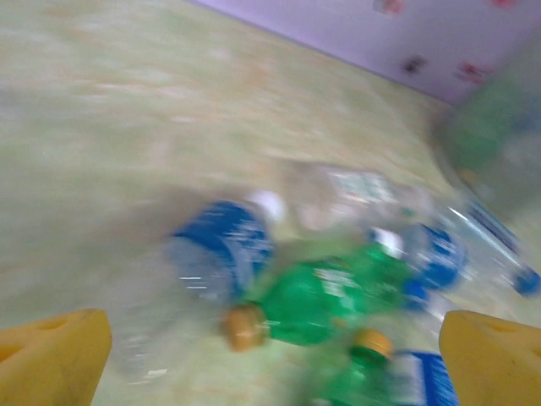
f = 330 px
<question>Someone named the side of the white label at (x=356, y=186) that the blue label at (x=226, y=227) is on and got it wrong. Which side did they name, left or right?</question>
<answer>right</answer>
<question>If columns are counted from the image's right edge, is the green bottle at (x=322, y=298)'s column number minus the blue label at (x=226, y=227)'s positive or negative?</question>
<answer>negative</answer>
<question>Would a gripper nudging the white label at (x=356, y=186) straight to the image's vertical midline push it left or right?</question>
<answer>left</answer>
